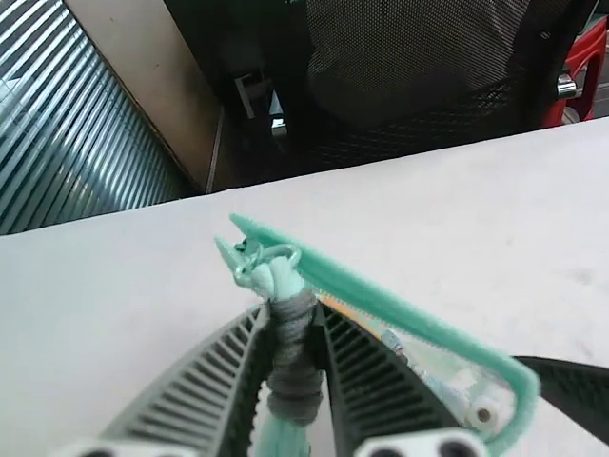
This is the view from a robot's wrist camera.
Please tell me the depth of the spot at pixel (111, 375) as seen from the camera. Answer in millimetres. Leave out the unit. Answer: 382
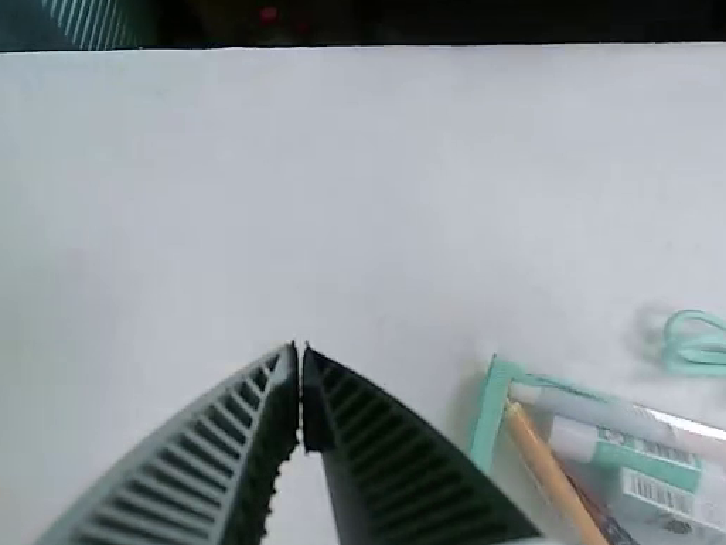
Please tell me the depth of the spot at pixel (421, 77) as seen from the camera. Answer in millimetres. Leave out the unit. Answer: 414
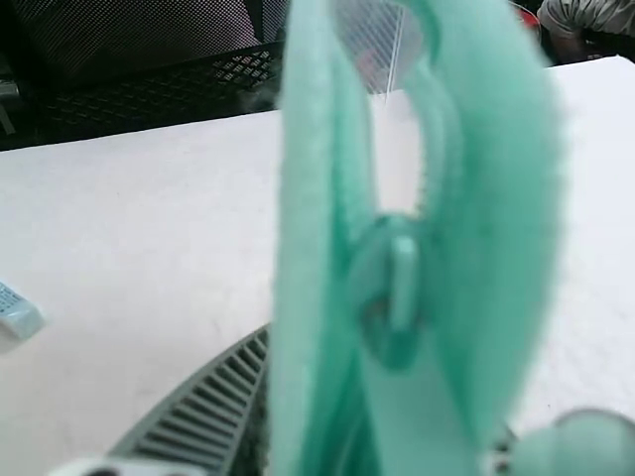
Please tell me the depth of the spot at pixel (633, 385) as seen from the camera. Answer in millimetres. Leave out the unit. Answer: 260
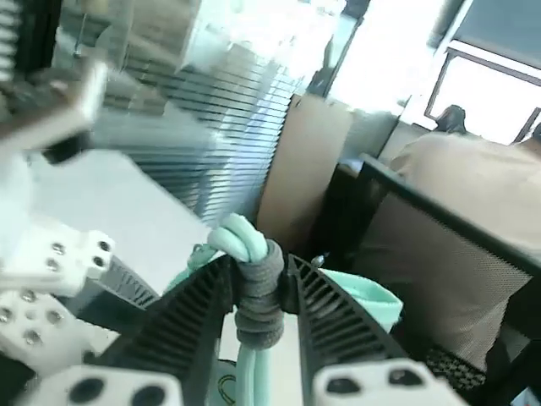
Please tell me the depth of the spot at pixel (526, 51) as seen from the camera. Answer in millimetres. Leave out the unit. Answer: 1901
